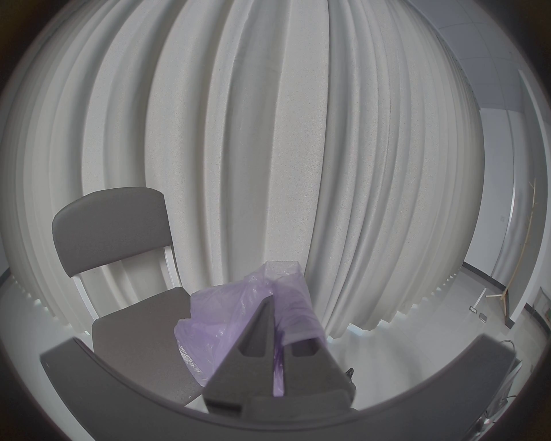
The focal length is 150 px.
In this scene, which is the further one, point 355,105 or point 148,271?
point 148,271

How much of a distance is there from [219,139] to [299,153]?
187 mm

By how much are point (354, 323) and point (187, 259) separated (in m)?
1.01

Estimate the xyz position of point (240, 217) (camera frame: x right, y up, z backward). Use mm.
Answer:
(-88, 9, -358)

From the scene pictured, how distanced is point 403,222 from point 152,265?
107.3 cm

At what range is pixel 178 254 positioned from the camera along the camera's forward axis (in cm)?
43.5

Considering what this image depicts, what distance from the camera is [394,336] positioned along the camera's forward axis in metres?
0.69

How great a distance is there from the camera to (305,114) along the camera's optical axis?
1.027 ft

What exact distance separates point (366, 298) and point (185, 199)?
3.138ft

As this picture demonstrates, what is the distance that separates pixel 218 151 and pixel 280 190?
185 millimetres

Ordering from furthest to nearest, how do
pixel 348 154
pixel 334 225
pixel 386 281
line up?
pixel 386 281 > pixel 334 225 > pixel 348 154

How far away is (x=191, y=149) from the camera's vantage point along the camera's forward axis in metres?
0.35

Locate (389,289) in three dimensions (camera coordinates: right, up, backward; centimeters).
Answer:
(60.9, -36.7, -64.8)

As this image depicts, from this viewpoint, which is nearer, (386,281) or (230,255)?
(230,255)

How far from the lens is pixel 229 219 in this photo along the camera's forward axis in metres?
0.33

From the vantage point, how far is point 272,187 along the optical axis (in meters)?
0.40

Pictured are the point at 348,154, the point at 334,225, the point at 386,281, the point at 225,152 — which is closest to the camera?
the point at 225,152

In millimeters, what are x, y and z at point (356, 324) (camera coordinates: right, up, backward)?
(513, -660, -770)

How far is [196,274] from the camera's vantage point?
0.44 meters

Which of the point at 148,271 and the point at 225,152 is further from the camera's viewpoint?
the point at 148,271

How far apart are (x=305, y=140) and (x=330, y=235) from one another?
268 millimetres

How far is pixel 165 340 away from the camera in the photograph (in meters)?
0.28

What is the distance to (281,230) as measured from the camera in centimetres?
41.6
